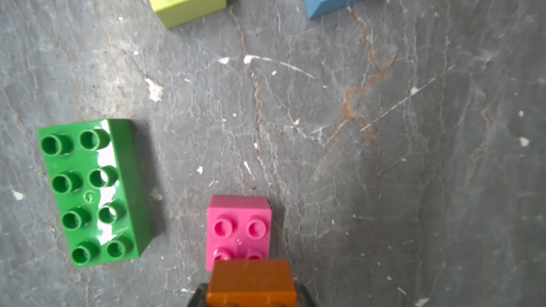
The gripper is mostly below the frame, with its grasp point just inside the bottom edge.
**Question:** If we only count the gripper's forward direction, how far is the pink brick at pixel x=238, y=226 from the fingertips in millimeters?
**Answer:** ~27 mm.

**Question:** Report fingertip-to-orange brick at pixel x=252, y=295 range. Report lengths in millimeters.
**Answer:** ~17 mm.

**Question:** What left-right shift would put the TCP in line with the long green brick at pixel x=88, y=152 in millimeters?
**Answer:** 76 mm to the left.

**Question:** Work out how much the end effector should move sideways and vertically to point at the pink brick at pixel x=238, y=226. Report lengths in millimeters.
**Answer:** 9 mm to the left / 11 mm up.

**Question:** How far in front of the end effector tip, along its axis, is the long green brick at pixel x=88, y=152 in millimeters?
**Answer:** ~32 mm.

